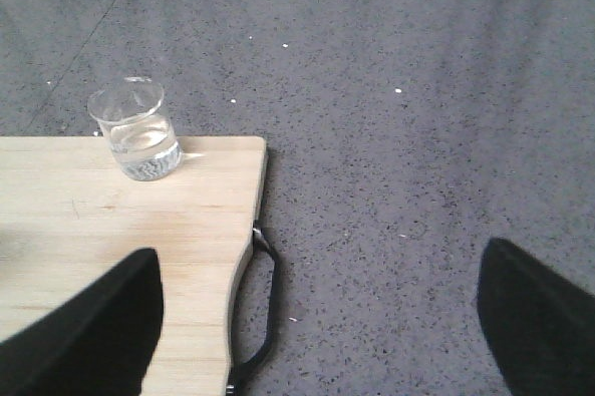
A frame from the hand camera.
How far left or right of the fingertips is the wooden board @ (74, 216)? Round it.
17 cm left.
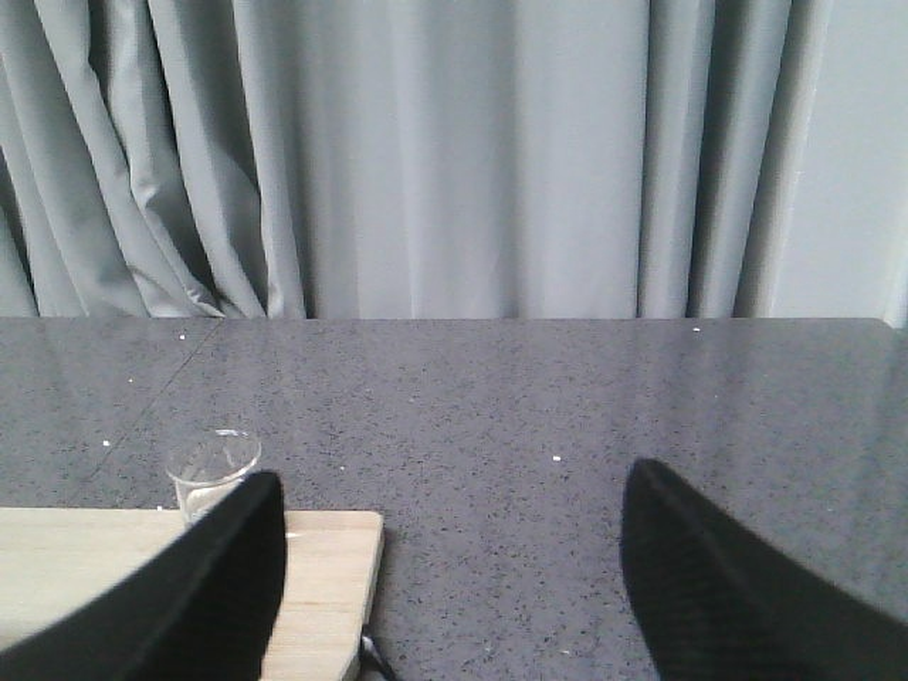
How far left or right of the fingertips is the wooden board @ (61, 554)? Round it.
22 cm left.
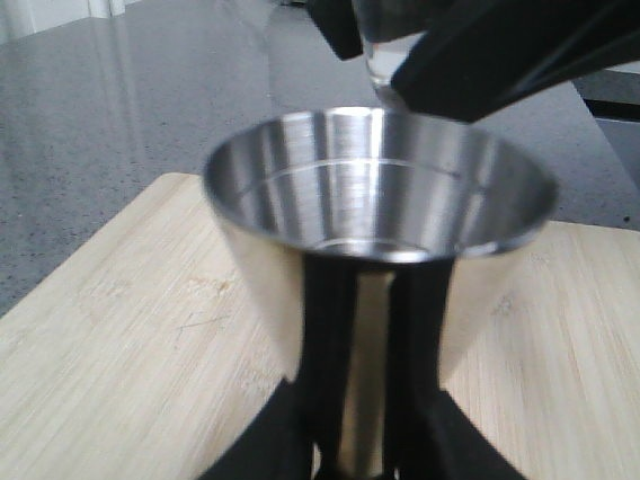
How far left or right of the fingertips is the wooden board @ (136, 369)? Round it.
8 cm left.
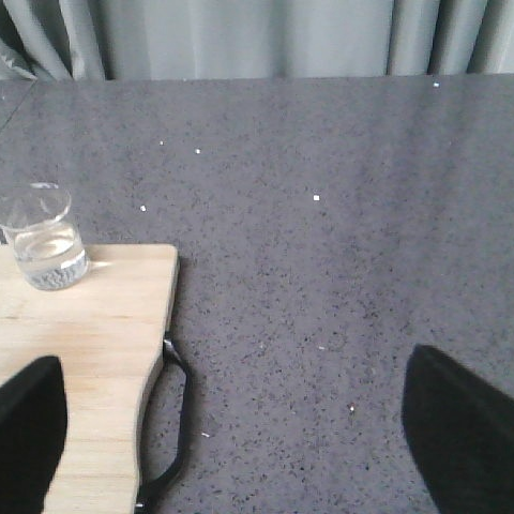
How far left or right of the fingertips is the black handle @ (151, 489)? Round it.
4 cm left.
